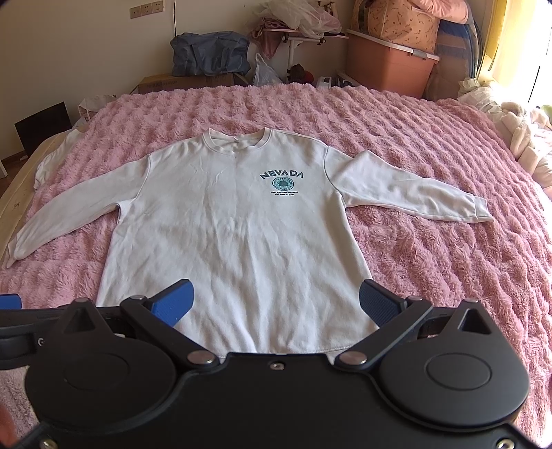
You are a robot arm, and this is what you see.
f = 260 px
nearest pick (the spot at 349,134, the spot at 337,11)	the spot at 349,134
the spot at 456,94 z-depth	109.8 cm
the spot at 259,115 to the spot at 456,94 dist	123.7 cm
